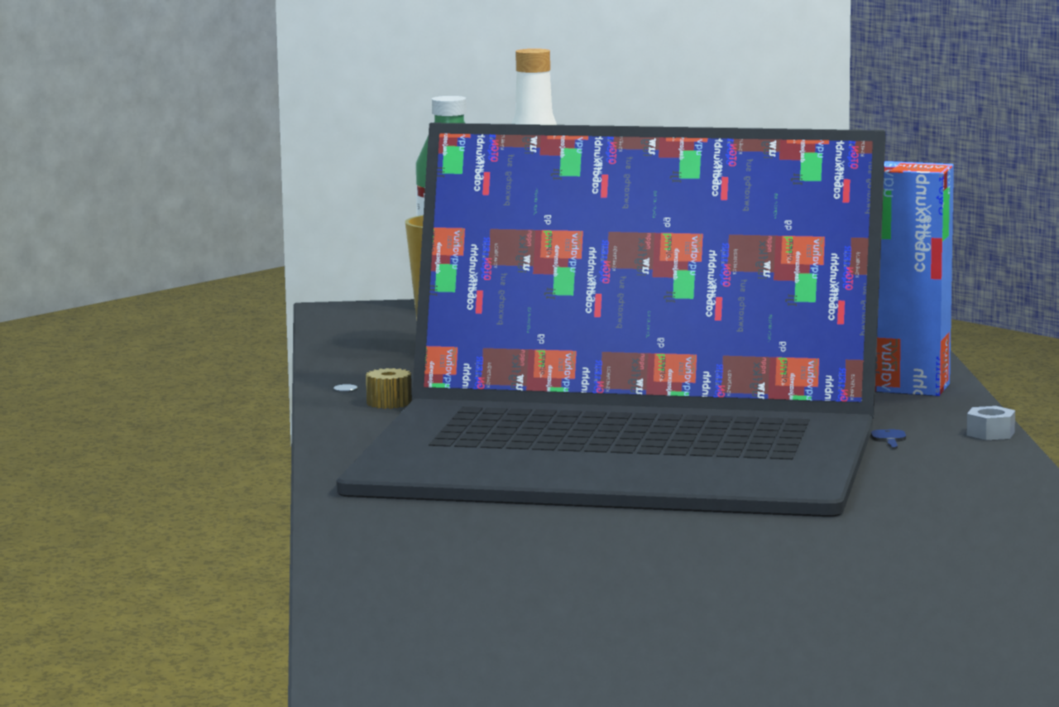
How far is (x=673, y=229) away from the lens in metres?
2.29

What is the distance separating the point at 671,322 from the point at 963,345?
380.9 centimetres

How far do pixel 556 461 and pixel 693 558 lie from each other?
21.4 centimetres

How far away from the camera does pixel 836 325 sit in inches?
88.80

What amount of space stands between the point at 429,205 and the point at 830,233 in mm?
310

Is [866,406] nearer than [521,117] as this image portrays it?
Yes

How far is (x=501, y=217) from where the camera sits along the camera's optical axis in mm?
2316

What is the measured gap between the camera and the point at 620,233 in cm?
229.7

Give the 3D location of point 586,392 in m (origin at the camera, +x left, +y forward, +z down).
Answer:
(-0.043, 2.285, 0.030)

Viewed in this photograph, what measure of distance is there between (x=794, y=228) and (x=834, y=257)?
0.04 metres

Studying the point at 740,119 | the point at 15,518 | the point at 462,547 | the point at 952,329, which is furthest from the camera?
the point at 952,329

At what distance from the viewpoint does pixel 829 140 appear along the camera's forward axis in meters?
2.28

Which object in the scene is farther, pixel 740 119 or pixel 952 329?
pixel 952 329

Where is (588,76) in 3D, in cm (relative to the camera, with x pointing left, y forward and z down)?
(-5.8, 297.2, -27.3)

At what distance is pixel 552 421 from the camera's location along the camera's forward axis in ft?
7.32

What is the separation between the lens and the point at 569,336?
2.29 metres

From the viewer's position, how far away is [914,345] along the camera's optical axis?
2338 mm
